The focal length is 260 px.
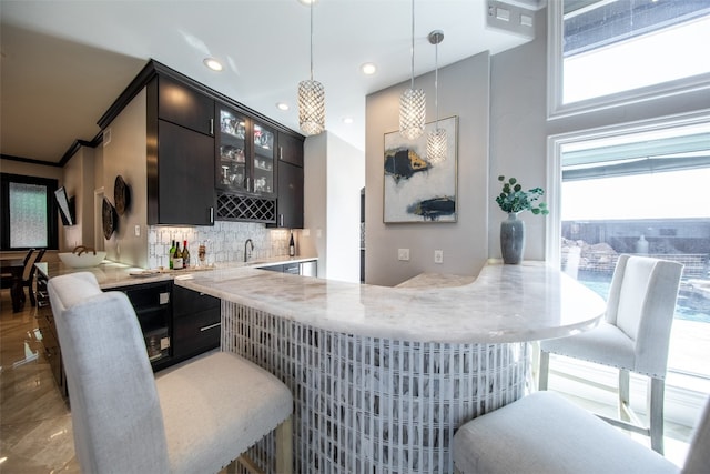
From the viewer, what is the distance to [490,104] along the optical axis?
90.0 inches

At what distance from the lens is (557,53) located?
201 centimetres

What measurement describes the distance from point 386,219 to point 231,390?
6.76 feet

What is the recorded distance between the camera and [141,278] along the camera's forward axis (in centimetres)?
214

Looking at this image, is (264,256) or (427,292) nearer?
(427,292)

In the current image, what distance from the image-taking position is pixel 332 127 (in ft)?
12.1

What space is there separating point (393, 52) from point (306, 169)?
7.66 ft

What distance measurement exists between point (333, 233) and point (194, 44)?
2.70m

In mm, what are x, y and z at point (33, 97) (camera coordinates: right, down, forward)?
(-3566, -1552, 2857)

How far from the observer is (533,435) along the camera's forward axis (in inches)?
28.5

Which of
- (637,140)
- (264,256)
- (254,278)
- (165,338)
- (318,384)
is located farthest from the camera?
(264,256)

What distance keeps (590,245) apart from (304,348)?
2.37 m

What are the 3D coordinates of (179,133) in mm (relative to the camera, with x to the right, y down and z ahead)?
(-1720, -1009, 2518)

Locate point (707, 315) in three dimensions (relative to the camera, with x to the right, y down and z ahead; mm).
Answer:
(2389, 534, 1745)

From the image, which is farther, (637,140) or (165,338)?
(165,338)

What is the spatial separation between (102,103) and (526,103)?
4.47 m

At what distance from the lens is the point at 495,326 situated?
665 mm

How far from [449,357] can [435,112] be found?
2.26 meters

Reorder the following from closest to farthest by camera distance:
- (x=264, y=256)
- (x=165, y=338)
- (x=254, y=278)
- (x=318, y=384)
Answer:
1. (x=318, y=384)
2. (x=254, y=278)
3. (x=165, y=338)
4. (x=264, y=256)

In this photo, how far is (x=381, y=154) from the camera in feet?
8.93

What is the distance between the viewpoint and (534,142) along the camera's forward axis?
2113 millimetres

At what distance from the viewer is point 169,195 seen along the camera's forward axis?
2457 mm

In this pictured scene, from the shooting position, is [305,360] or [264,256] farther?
[264,256]
